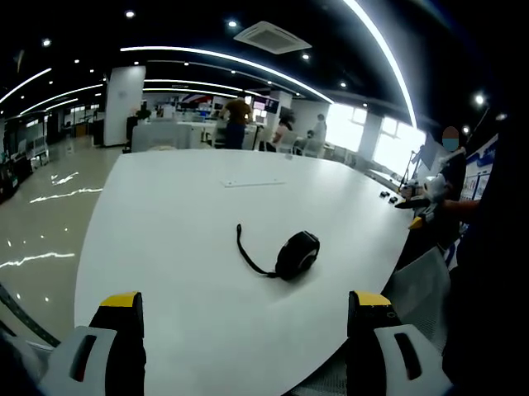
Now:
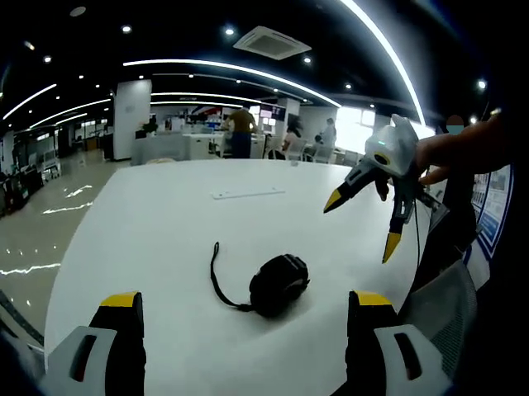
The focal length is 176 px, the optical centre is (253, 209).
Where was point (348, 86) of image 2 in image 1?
[343, 84]
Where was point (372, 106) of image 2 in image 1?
[365, 105]
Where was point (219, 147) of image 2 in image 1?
[211, 136]
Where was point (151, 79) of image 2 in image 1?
[146, 66]
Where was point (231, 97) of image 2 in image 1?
[224, 87]
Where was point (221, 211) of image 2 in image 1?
[234, 198]
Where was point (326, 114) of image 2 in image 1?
[317, 109]
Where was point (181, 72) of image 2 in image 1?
[177, 59]
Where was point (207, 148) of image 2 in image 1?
[199, 136]
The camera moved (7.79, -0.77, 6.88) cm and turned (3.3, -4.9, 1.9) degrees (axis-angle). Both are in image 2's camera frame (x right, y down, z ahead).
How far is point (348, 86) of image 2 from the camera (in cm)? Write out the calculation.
Match in image 1: (343, 84)
Lens distortion: too large to triangulate
Depth by eye ≈ 377.3 cm
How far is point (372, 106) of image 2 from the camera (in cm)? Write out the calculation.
Match in image 1: (365, 105)
Lens distortion: too large to triangulate
Depth by eye ≈ 394.6 cm
